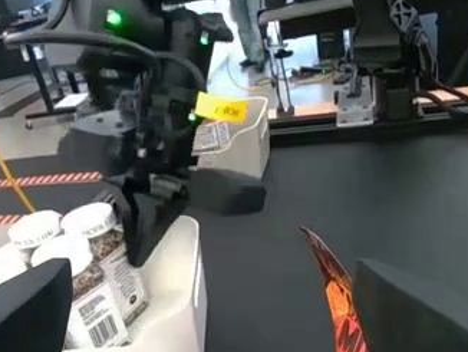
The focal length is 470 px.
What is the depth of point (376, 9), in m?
0.57
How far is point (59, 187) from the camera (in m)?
2.98
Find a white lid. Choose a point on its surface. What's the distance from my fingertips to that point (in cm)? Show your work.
Where the fingertips would meet: at (215, 285), depth ≈ 11.0 cm
White lid: at (35, 229), depth ≈ 38.2 cm
Ahead = object depth - fingertip depth = 38.2 - 11.0 = 27.2 cm
Right of the fingertips ≈ -12.2 cm
Down from the fingertips ≈ 0.1 cm
Distance = √(ahead² + right² + down²) = √(27.2² + (-12.2)² + 0.1²) = 29.8 cm
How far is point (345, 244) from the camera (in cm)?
45.7
